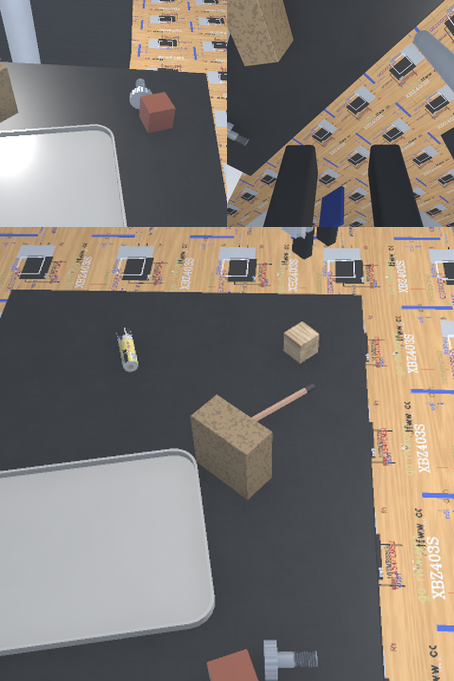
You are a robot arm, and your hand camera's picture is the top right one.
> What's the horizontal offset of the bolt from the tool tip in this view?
I'd say 22.0 centimeters left.
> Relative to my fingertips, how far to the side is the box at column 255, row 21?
Close to 9.5 centimeters left.
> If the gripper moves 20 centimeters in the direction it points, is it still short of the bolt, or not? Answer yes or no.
Yes
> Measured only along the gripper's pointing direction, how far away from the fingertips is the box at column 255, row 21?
I'd say 18.8 centimeters.
